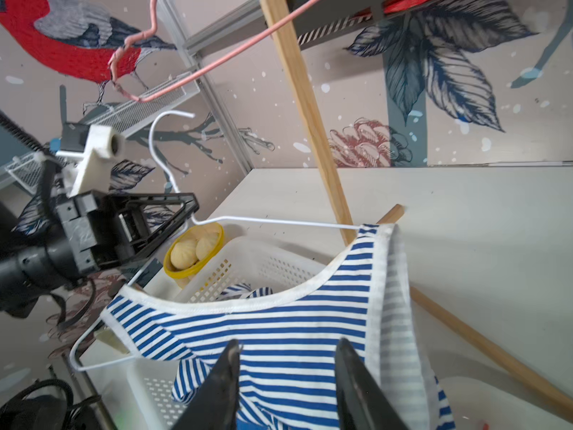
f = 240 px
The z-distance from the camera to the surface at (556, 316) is 30.3 cm.
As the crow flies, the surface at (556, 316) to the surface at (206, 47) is 92.2 cm.
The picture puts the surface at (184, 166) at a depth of 79.6 cm.
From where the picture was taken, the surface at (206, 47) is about 71.8 cm away.
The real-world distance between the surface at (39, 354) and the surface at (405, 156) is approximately 100.7 cm.
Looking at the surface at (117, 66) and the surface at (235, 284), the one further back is the surface at (117, 66).
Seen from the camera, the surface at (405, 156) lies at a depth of 63.8 cm.
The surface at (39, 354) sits 56.7 cm from the camera.
